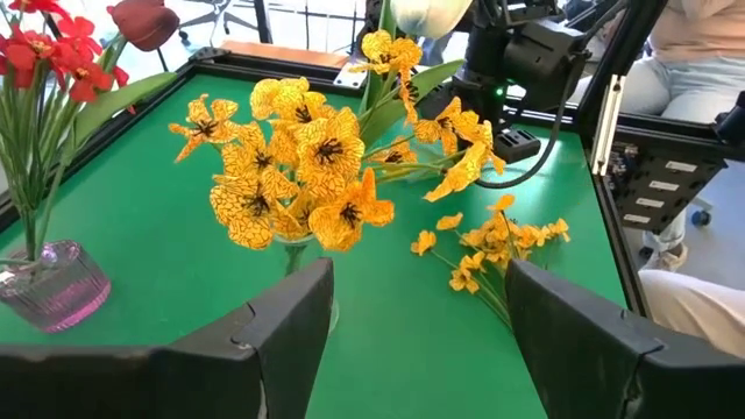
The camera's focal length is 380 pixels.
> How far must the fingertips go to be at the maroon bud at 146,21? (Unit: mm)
310 mm
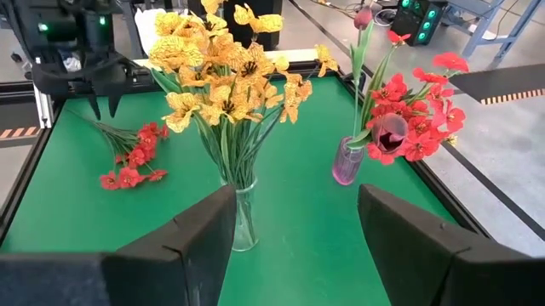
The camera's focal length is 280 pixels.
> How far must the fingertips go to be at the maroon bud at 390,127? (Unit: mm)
186 mm
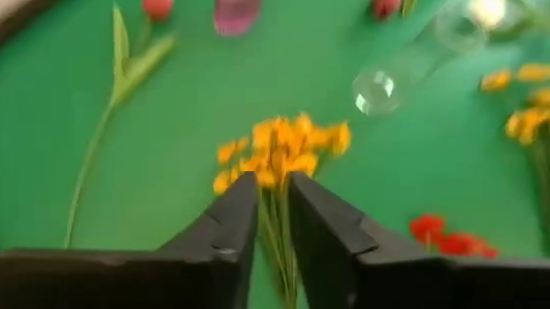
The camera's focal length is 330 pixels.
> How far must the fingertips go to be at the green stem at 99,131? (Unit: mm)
299 mm
